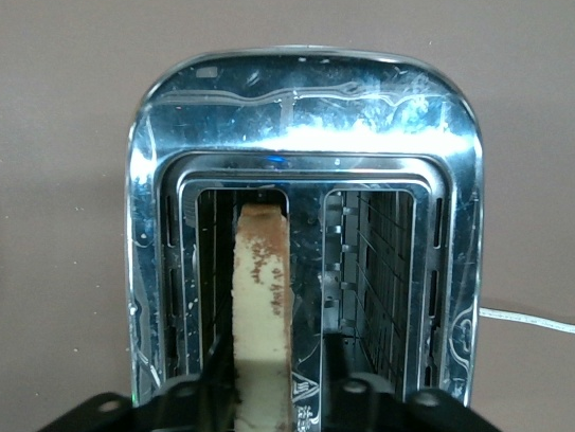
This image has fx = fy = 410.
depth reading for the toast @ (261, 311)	13.7 centimeters
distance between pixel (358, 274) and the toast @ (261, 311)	15.1 centimeters
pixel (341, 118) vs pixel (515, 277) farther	pixel (515, 277)
